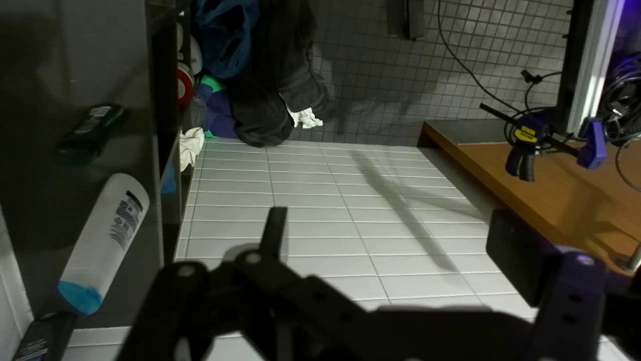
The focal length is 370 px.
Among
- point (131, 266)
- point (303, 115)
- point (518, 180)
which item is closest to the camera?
point (131, 266)

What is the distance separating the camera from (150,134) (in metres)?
0.520

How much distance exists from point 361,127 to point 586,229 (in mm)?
951

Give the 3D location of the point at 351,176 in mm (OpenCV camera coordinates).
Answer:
(118, -17, 1428)

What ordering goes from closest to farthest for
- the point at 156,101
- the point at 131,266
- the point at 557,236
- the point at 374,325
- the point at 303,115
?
the point at 374,325 → the point at 131,266 → the point at 156,101 → the point at 557,236 → the point at 303,115

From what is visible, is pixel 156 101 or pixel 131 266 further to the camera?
pixel 156 101

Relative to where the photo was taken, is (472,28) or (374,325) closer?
(374,325)

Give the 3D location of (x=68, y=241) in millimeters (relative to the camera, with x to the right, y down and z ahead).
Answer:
(-386, 94, 561)

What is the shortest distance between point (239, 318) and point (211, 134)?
150.9 centimetres

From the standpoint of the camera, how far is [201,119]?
4.252ft

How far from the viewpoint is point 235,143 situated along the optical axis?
1.548 meters

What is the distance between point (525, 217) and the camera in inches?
44.14

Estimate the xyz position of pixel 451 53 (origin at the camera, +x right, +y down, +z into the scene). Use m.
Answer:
(0.569, -0.554, 1.600)

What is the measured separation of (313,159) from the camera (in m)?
1.521

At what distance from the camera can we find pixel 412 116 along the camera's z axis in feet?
5.654

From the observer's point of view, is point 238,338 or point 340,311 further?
point 238,338

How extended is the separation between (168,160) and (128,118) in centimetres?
21.6

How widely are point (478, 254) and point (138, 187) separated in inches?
36.70

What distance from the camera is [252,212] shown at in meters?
1.099

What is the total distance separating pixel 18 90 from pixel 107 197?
16.2cm

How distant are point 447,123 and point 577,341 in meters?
1.804

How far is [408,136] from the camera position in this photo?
5.821 feet

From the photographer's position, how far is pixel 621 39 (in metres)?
0.570
